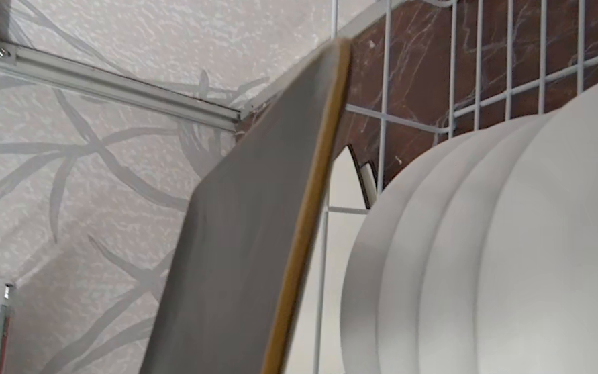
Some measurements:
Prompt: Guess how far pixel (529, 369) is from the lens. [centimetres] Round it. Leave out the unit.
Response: 15

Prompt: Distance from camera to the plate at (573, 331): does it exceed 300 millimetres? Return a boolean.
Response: false

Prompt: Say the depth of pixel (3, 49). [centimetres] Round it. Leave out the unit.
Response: 68

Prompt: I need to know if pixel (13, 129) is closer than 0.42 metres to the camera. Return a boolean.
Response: false

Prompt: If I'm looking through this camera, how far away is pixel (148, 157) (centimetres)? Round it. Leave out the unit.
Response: 80

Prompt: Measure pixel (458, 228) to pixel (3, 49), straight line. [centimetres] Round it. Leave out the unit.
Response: 73

